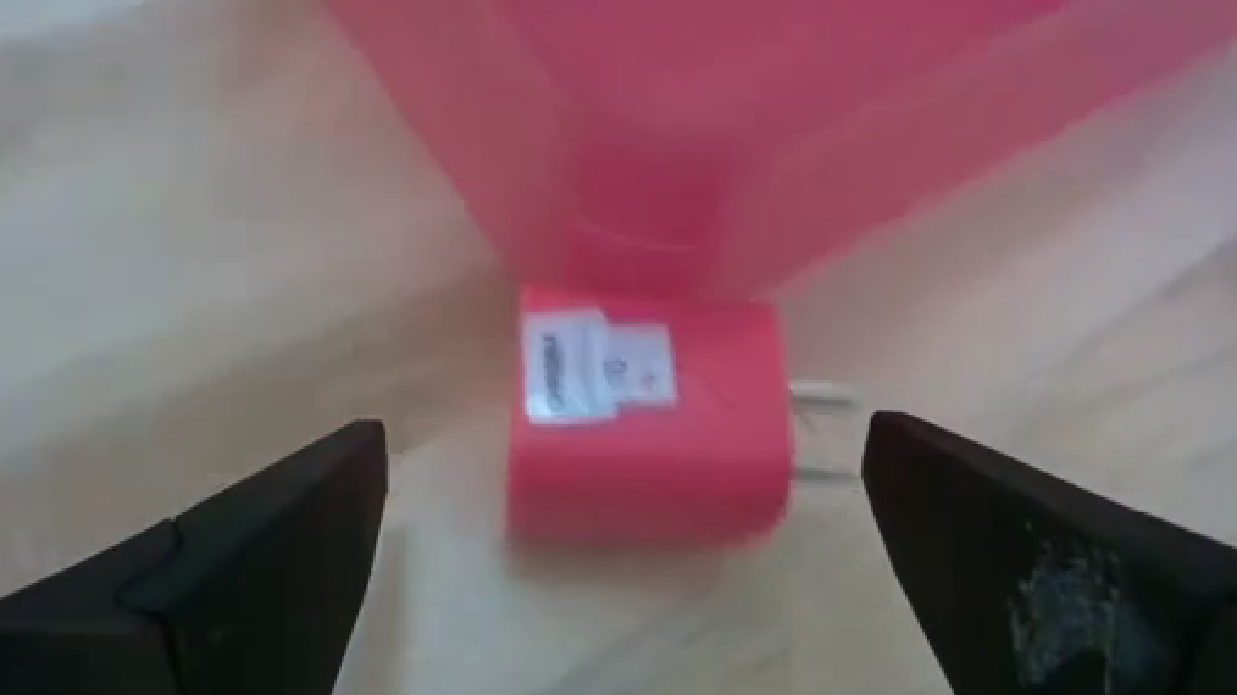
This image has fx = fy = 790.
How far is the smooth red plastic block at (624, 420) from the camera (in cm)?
10.2
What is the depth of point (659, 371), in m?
0.10
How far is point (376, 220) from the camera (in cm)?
15.9
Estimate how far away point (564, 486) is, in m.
0.10
